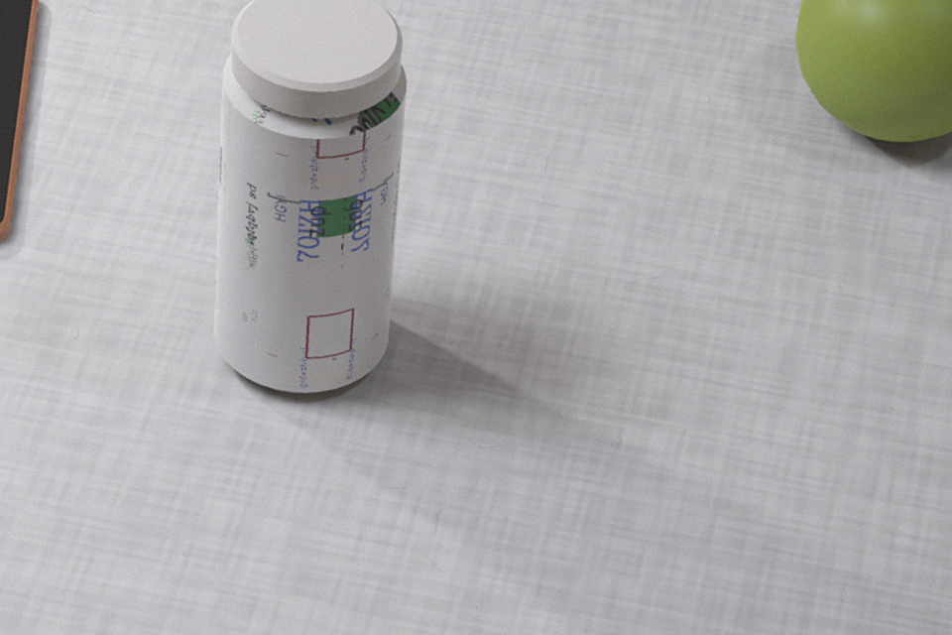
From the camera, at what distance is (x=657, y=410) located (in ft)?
4.486

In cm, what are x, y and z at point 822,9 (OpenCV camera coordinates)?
(13.0, -11.6, 145.2)

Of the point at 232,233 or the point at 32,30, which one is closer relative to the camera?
the point at 232,233

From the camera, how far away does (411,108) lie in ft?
4.861

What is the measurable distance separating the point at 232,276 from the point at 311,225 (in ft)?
0.151

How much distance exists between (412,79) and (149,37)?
0.341 ft

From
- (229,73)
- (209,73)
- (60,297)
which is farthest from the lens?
(209,73)

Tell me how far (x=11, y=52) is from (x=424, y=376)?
22.7 cm

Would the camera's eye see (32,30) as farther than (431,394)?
Yes

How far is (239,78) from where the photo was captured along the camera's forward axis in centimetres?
128.0

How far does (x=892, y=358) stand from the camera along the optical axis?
4.579ft

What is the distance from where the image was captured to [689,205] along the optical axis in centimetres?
145.1

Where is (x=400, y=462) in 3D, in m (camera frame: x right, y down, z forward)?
(-0.026, 0.050, 1.339)

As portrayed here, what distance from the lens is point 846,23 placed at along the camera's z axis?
1.443 meters

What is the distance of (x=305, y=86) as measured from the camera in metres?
1.265

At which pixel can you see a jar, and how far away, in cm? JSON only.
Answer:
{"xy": [308, 190], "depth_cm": 129.0}

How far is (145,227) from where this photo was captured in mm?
1420

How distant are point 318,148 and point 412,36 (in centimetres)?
24.4
